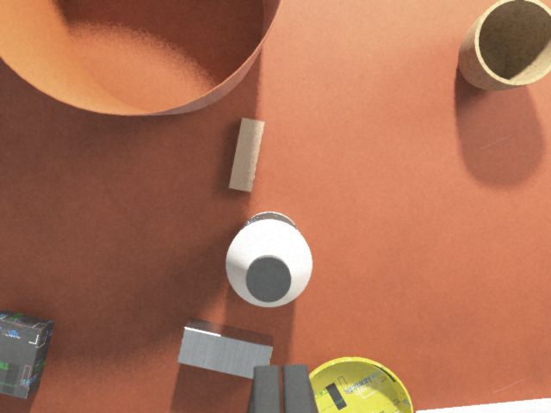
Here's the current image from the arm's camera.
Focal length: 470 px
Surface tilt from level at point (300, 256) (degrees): 62
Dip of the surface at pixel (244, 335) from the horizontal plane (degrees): 90
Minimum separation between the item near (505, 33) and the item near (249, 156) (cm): 20.3
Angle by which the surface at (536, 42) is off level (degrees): 83
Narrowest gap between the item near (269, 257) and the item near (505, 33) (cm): 22.2
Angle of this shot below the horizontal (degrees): 87
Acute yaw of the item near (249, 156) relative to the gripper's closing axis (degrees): 77
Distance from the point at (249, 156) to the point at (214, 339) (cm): 18.8
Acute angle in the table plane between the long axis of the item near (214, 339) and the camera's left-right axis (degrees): 13
